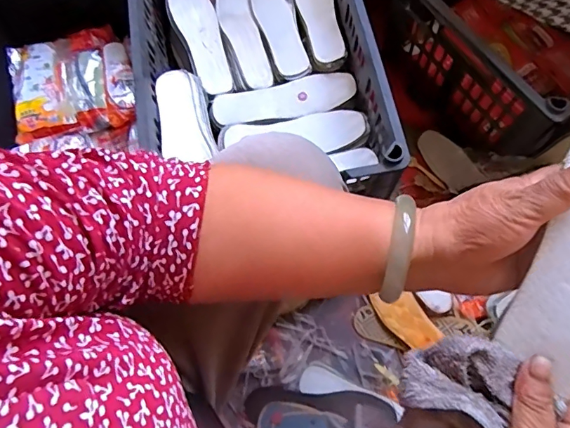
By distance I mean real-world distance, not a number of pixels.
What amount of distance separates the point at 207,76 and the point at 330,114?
21.5cm

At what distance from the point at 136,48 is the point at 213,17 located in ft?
0.655

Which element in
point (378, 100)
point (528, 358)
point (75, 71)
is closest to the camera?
point (528, 358)

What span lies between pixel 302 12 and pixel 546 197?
0.627 metres

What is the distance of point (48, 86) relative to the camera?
3.015 ft

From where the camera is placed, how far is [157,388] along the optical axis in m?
0.281

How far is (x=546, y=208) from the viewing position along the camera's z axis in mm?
277

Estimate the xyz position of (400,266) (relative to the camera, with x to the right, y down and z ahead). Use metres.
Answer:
(0.076, 0.033, 0.303)

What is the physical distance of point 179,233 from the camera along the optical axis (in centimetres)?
30.7

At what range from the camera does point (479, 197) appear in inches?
11.67

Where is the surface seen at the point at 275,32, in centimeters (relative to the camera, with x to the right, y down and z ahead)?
(-1.6, -31.5, 77.3)

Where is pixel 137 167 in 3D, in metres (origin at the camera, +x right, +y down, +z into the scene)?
(-0.096, -0.032, 0.305)

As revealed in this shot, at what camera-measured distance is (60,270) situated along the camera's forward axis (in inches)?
9.66

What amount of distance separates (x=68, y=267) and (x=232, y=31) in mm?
645

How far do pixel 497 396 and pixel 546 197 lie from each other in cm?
12.5

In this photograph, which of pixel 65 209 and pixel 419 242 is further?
pixel 419 242

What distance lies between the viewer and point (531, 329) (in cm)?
29.6

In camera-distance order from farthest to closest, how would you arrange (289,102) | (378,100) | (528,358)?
(289,102), (378,100), (528,358)

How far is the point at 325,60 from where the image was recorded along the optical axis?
743 mm

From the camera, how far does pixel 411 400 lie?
0.294 metres

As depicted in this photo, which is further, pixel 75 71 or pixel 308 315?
pixel 75 71

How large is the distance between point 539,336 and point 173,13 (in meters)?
0.733

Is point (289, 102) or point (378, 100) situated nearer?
point (378, 100)
